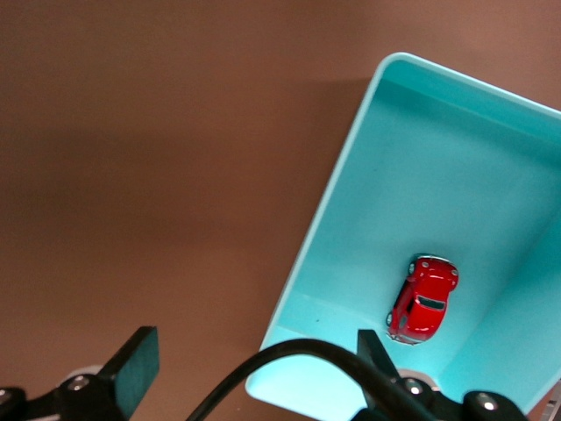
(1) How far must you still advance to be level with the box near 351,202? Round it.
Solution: Approx. 18 centimeters.
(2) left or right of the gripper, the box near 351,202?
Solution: Right.
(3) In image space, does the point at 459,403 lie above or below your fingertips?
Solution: Below.
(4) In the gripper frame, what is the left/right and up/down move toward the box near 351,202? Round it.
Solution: Right by 8 centimeters, then up by 5 centimeters.
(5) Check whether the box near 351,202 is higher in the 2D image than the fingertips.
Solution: Yes.
